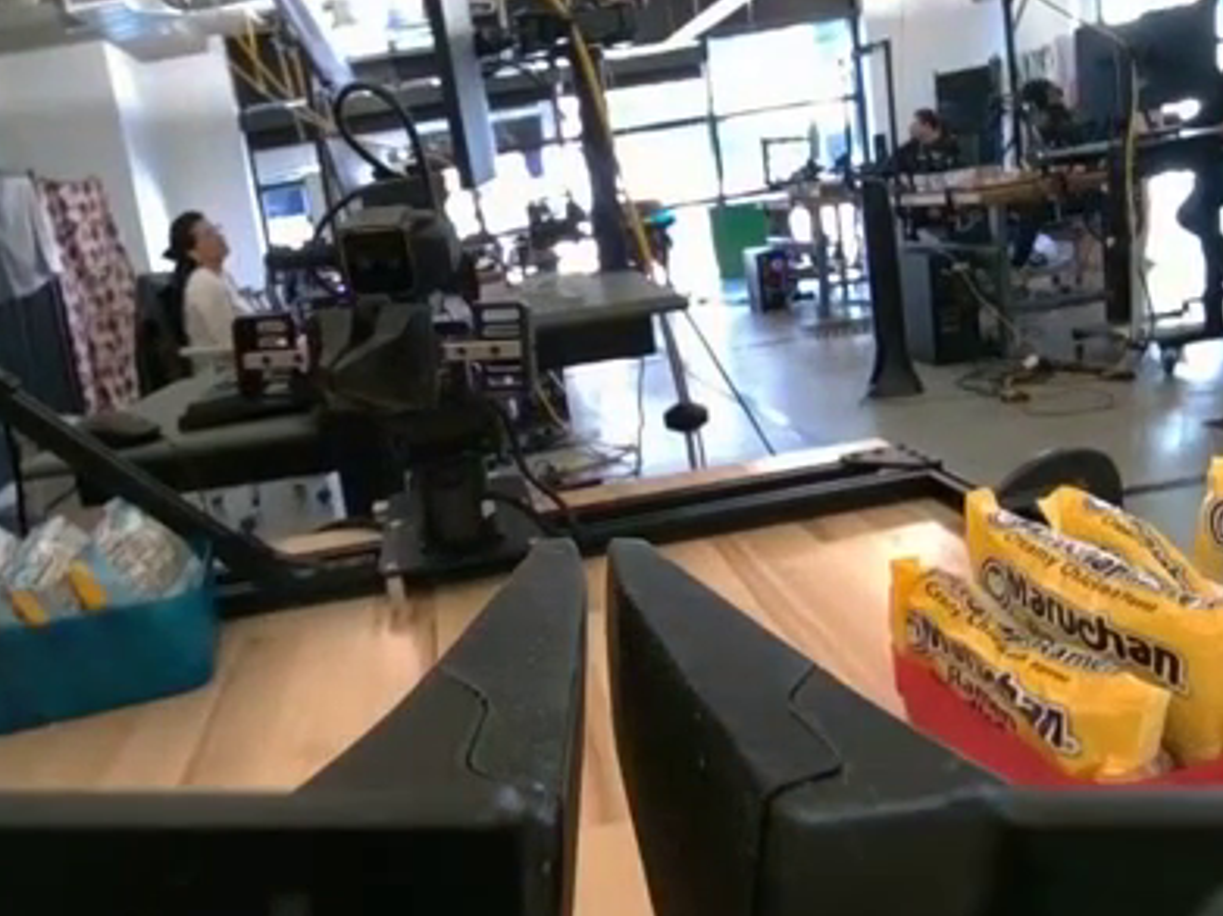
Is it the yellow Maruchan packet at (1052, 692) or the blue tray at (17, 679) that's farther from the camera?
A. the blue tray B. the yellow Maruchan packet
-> A
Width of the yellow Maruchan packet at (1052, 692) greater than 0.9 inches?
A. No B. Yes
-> B
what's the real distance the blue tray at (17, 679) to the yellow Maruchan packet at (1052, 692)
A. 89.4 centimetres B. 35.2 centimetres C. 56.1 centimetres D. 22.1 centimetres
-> C
